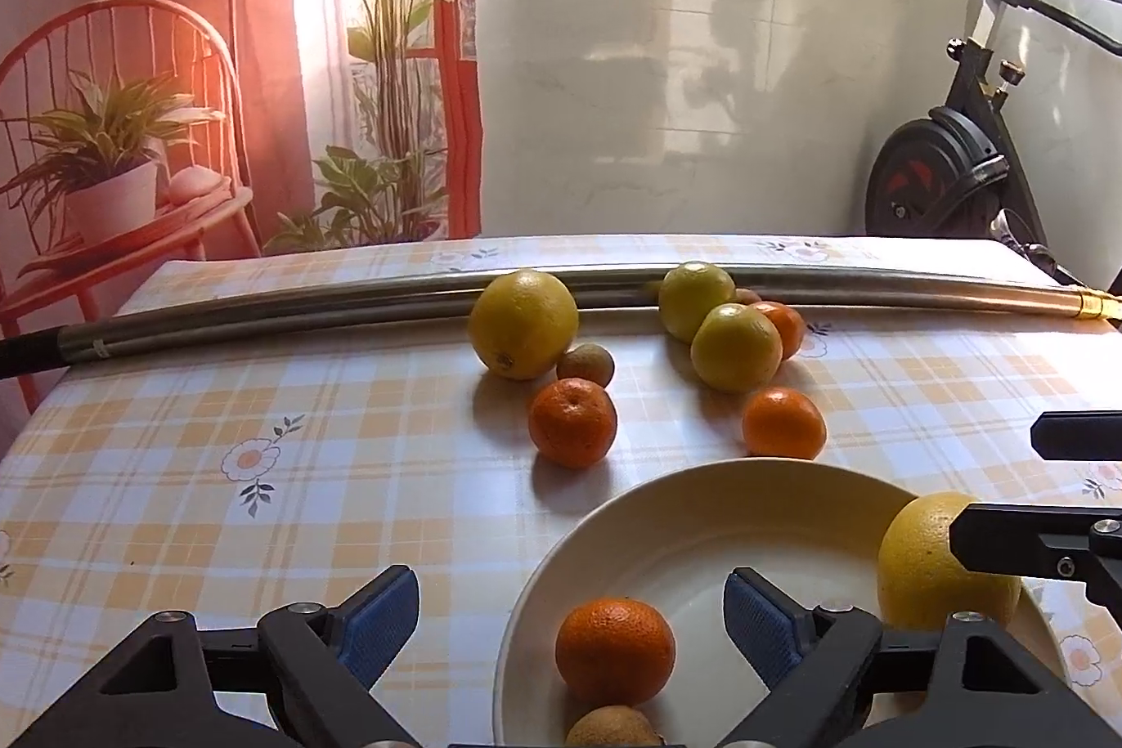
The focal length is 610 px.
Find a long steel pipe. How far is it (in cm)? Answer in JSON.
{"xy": [414, 297], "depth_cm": 36.0}
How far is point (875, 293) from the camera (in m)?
0.391
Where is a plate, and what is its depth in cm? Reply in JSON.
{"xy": [809, 526], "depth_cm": 23.2}
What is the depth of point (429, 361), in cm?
33.9
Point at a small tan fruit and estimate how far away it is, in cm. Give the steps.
Position in the image: (586, 360)
Opposite edges: (561, 357), (614, 369)
Size in the image = sqrt((614 - 561)^2 + (369 - 357)^2) = 54 px
True size: about 2.7 cm
Depth = focal length * true size / size in the image = 610 * 2.7 / 54 = 30.5 cm
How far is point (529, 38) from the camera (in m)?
1.150
